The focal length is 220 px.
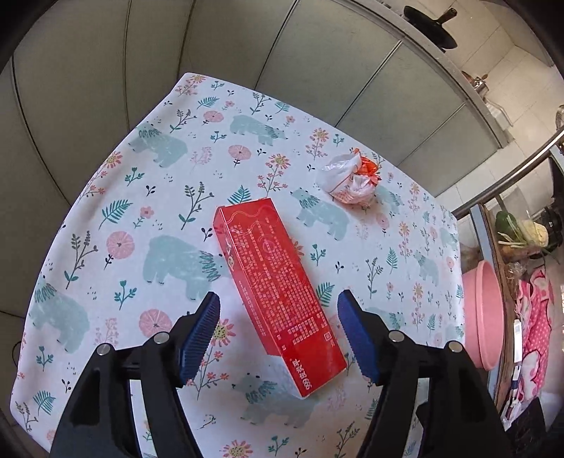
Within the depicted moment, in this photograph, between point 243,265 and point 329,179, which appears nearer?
point 243,265

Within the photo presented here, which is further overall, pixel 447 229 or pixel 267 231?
pixel 447 229

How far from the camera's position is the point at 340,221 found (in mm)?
210

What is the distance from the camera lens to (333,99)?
750 millimetres

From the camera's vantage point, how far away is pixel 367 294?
0.190 meters

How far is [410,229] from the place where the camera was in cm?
26.0

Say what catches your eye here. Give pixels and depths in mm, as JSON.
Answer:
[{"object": "floral tablecloth", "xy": [176, 176], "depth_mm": 162}, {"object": "long red carton", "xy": [279, 292], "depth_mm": 132}]

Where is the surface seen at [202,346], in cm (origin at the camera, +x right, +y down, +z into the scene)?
(-3.5, 4.9, 8.6)

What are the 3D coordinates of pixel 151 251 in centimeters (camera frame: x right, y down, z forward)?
(-9.0, 0.8, 13.3)

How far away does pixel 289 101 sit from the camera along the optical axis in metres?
0.798

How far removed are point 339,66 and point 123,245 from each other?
0.890 m

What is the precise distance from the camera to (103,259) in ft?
0.374

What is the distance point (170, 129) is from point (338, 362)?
24.9 centimetres

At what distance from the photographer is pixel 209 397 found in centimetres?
10.8

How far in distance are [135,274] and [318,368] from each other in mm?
136

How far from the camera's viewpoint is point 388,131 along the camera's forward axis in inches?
32.26

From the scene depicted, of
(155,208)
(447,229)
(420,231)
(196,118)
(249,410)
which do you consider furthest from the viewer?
(447,229)

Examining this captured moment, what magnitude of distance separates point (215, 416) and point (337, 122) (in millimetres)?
1028
